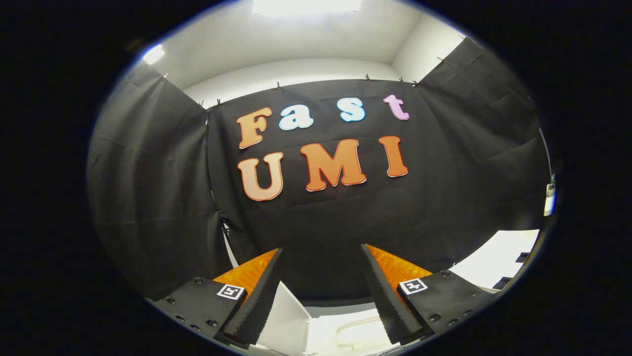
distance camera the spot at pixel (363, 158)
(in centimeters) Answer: 101.3 centimeters.
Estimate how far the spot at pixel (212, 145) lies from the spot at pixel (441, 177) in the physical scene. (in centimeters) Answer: 180.9 centimeters.
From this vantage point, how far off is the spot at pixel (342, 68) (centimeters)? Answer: 117.6 centimeters.
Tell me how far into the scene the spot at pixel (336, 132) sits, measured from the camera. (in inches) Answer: 41.1 inches.
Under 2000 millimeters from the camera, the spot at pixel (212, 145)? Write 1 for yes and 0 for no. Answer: 1
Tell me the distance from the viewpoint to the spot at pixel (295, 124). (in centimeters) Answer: 105.9 centimeters.
